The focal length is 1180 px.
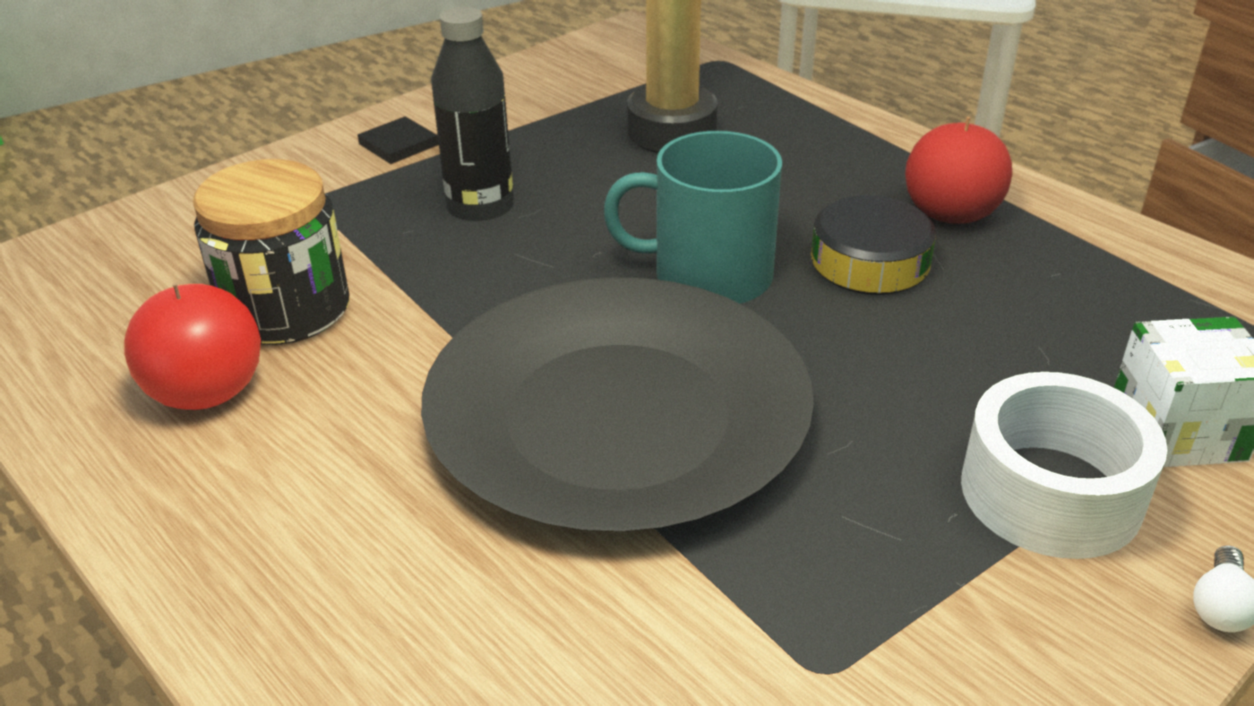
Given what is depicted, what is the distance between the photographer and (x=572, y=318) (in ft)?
2.568

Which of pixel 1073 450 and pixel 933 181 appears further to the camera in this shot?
pixel 933 181

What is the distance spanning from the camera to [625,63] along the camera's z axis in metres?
1.129

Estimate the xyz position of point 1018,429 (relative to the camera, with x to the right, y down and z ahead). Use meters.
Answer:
(0.229, 0.045, 0.685)

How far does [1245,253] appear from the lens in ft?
4.954

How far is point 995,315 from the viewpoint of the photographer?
2.626ft

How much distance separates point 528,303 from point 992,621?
355 mm

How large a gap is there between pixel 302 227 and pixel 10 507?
4.026ft

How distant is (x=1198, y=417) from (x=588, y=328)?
37.0 centimetres

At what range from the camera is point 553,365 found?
0.757 m

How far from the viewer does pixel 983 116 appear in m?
2.478

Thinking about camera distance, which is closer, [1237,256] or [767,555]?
[767,555]

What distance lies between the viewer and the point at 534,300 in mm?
785

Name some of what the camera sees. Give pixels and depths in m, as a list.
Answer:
- plate (617, 404): 0.726 m
- bottle (471, 120): 0.853 m

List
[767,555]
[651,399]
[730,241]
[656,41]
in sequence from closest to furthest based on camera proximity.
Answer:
[767,555] < [651,399] < [730,241] < [656,41]

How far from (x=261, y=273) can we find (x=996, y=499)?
1.516 ft

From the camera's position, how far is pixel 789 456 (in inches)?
25.95

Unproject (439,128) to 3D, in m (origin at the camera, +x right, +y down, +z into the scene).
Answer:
(-0.139, -0.166, 0.870)
